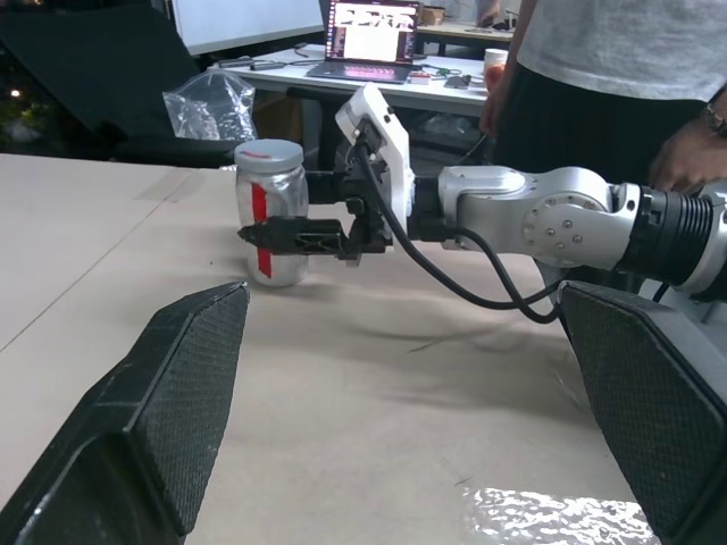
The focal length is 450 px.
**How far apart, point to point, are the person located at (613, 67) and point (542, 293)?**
58.0 centimeters

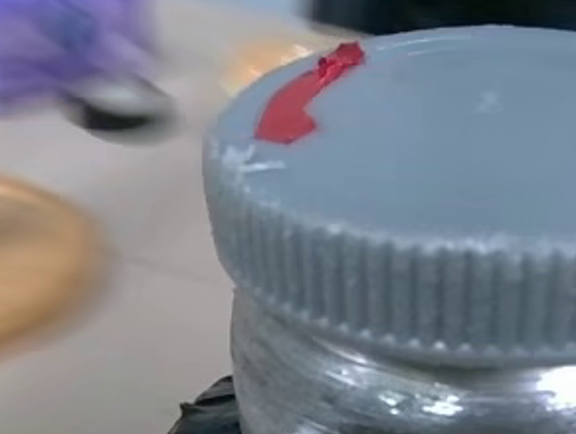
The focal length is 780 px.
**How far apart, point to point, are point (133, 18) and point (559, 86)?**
44.0 centimeters

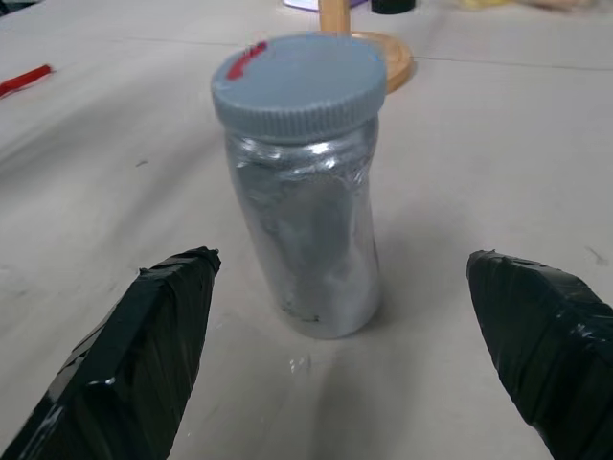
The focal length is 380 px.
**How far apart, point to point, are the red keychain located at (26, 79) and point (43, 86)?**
3.0 centimeters

